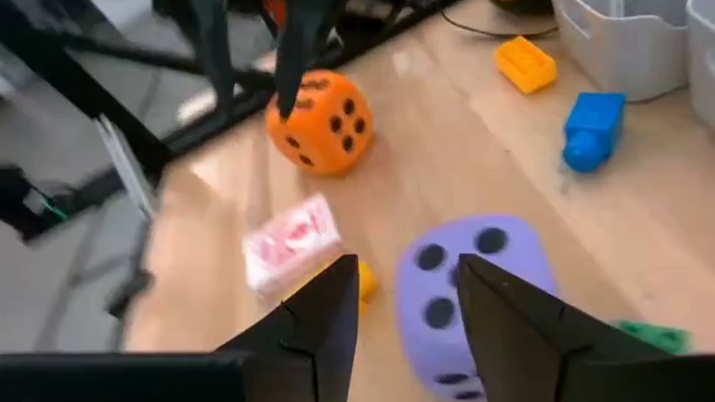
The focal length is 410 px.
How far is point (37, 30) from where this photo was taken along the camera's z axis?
48.3 centimetres

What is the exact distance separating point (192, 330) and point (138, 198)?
0.876ft

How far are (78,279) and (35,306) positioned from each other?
0.29m

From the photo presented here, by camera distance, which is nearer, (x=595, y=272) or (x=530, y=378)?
(x=530, y=378)

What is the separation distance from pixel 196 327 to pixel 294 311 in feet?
1.18

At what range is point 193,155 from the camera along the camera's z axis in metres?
0.62

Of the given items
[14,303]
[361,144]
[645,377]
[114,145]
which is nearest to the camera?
[645,377]

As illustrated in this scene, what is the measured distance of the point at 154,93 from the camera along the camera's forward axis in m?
3.52

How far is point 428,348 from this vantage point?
0.644 feet

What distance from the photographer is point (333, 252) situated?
1.175ft

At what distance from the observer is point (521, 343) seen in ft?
0.23

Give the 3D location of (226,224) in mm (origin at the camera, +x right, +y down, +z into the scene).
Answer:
(-150, 28, 469)

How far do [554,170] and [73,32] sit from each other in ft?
1.84

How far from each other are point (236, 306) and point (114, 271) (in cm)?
219.4

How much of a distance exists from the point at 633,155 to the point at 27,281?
10.699ft

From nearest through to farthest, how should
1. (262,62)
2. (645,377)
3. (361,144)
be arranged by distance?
(645,377), (361,144), (262,62)

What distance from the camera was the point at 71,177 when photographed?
3090mm

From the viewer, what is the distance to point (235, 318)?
0.37 meters

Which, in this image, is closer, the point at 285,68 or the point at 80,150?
the point at 285,68

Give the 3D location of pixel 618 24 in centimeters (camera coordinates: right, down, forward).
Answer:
(18.1, -12.2, 27.4)

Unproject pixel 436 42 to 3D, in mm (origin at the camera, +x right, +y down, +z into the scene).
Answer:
(101, -202, 514)

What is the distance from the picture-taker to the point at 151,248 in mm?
509

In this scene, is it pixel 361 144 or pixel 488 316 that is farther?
pixel 361 144
